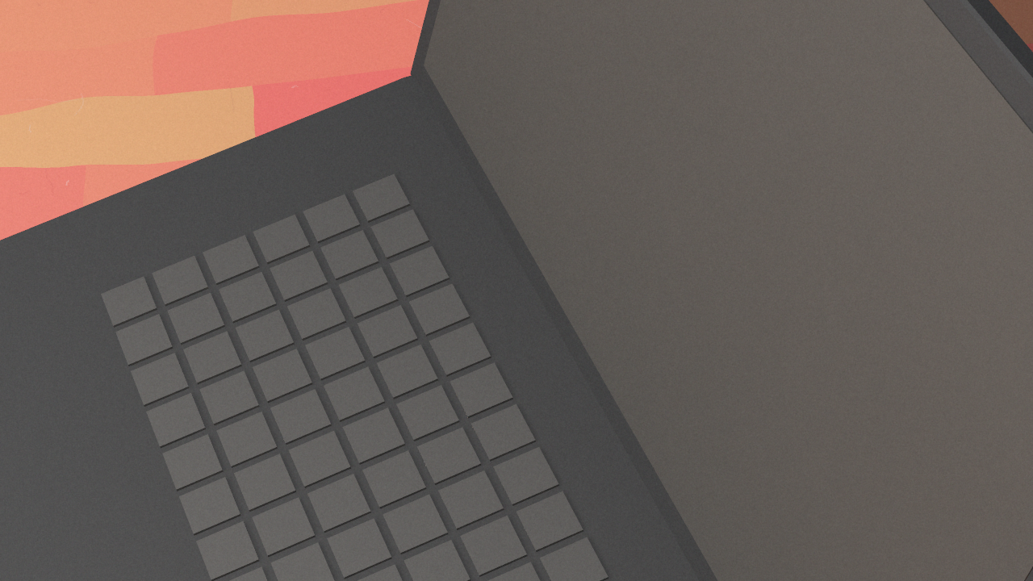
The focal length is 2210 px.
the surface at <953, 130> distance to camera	20.8 inches
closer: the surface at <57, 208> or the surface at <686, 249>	the surface at <686, 249>
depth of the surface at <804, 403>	23.7 inches
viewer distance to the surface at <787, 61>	23.3 inches
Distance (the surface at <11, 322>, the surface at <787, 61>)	12.3 inches
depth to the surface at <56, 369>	29.6 inches
